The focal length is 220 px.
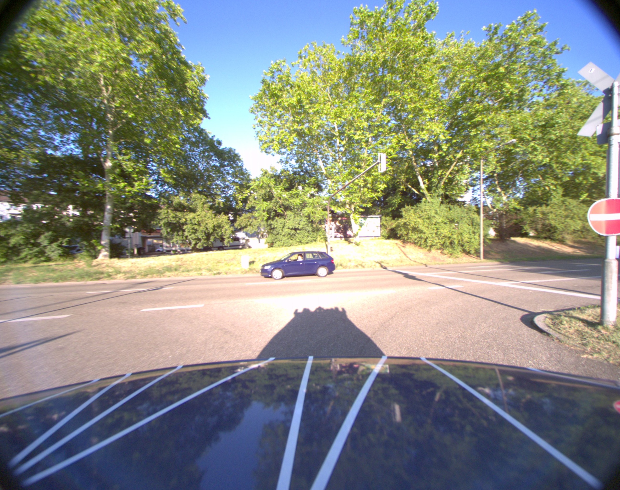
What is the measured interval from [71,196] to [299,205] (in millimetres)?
19340

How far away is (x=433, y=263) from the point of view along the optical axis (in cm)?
1856

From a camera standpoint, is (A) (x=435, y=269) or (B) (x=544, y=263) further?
(B) (x=544, y=263)

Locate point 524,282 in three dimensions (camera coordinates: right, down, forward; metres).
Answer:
(9.39, 1.54, 9.59)

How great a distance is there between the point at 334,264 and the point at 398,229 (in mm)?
16342

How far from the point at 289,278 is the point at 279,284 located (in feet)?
6.61

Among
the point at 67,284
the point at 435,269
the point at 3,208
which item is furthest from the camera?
the point at 3,208

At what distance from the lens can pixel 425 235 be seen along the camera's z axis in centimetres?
2152

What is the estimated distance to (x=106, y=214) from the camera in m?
19.1

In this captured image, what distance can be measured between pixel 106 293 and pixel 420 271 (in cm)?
1672

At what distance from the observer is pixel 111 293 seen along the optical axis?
892 cm

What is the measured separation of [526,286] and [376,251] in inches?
496

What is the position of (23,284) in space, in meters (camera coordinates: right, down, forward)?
(-14.57, 1.88, 11.01)

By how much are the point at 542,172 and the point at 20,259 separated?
57.3m

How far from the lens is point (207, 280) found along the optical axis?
1246cm

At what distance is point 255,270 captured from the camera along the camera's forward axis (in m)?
14.4

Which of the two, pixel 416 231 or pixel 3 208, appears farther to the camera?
pixel 3 208

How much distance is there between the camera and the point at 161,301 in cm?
736

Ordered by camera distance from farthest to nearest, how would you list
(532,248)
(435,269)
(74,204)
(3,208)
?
(3,208) → (532,248) → (74,204) → (435,269)

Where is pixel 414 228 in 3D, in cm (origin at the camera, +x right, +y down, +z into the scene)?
(1089, -200, 2293)

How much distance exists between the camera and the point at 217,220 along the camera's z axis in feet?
72.6

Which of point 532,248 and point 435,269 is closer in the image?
point 435,269

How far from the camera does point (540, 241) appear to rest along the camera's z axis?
28.2 m
